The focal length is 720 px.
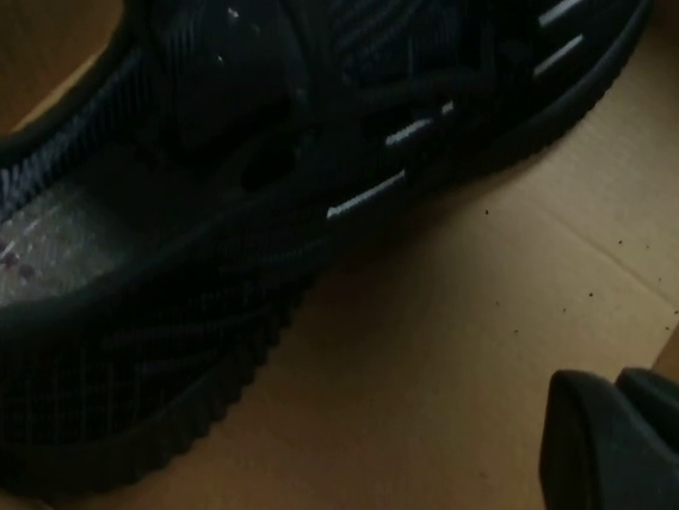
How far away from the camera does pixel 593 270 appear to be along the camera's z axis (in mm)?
230

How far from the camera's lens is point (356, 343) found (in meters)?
0.216

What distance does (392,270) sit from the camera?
0.737 ft

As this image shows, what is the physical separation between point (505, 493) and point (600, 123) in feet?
0.418

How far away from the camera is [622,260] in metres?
0.232

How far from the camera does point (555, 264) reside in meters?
0.230

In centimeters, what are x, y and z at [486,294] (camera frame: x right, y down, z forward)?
(4.5, 1.2, 22.4)

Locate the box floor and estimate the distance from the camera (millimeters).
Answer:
(468, 325), 220 millimeters

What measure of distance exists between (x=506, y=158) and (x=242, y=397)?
0.108 metres

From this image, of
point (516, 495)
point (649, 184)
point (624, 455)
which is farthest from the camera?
point (649, 184)

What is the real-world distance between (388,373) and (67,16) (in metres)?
0.146

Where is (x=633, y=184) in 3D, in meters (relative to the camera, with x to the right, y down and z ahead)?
(0.097, -0.023, 0.242)

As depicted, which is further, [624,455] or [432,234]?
[432,234]

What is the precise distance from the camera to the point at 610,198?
0.240 metres

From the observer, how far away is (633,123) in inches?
9.86

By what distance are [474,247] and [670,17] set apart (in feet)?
0.386

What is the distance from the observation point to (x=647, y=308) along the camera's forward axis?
22.8 cm

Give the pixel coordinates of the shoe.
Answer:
(254,158)

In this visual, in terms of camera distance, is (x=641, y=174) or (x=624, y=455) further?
(x=641, y=174)
